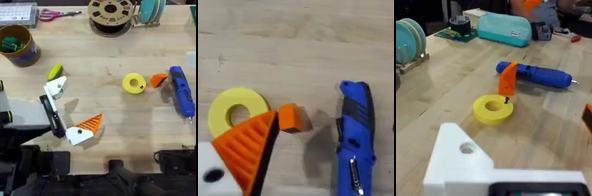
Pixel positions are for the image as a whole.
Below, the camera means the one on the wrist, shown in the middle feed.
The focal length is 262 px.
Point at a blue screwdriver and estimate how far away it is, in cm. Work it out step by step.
Position in the image: (353, 154)
Edge pixels: (337, 157), (375, 157)
Size in the image = 375 - 337 = 38 px
True size: about 5.3 cm
Distance from the camera = focal length * true size / size in the image = 262 * 5.3 / 38 = 36.5 cm
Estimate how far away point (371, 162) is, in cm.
35.6
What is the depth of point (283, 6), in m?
0.434
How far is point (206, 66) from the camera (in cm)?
41.7
